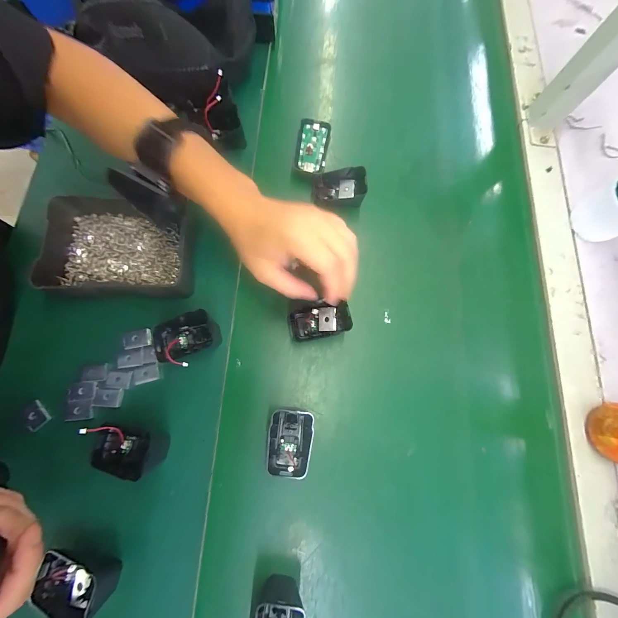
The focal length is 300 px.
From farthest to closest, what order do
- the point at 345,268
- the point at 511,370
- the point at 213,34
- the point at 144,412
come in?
the point at 213,34
the point at 511,370
the point at 144,412
the point at 345,268

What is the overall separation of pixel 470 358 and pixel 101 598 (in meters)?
0.458

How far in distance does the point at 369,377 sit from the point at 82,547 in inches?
14.28

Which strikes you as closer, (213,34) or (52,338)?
(52,338)

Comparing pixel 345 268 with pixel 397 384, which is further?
pixel 397 384

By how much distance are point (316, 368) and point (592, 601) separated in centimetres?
36.6

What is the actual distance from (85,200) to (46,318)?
148mm

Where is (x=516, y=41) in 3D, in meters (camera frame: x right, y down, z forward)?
(0.356, -0.457, 0.505)

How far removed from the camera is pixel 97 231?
1.167ft

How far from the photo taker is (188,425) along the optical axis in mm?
330

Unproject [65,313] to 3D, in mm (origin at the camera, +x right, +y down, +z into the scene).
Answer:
(-287, 6, 347)

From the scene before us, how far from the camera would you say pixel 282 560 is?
0.309 metres

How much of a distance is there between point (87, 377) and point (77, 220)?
0.198 m

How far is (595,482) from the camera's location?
0.332 meters

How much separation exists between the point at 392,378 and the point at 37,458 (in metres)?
0.429

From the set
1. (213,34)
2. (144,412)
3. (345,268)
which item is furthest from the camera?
(213,34)

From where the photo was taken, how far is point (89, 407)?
32.3 centimetres

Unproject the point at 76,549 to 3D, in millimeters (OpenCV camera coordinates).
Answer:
(-223, 231, 283)

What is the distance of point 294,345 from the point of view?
1.176ft

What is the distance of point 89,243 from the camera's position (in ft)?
1.162

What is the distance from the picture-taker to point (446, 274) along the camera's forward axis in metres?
0.399

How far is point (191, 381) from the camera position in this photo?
0.344 metres

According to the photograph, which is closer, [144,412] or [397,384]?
[144,412]
